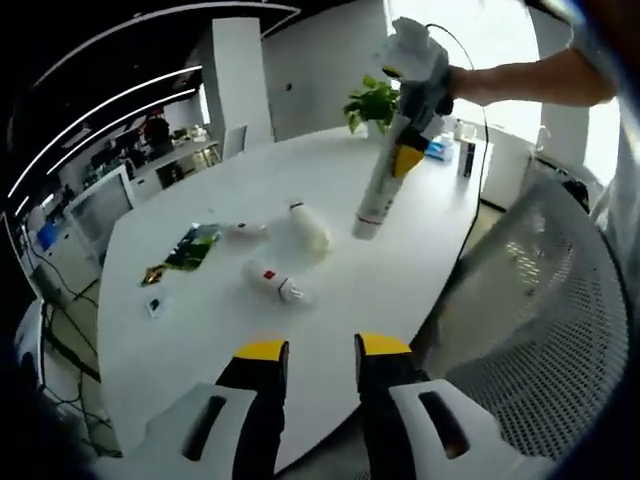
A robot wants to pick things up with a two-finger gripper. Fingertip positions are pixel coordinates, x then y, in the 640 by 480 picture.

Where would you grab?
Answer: [[288, 238], [331, 225]]

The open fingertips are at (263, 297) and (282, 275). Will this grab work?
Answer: Yes

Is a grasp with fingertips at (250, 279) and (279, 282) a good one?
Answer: No

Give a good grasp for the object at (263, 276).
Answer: [[240, 289], [272, 264]]

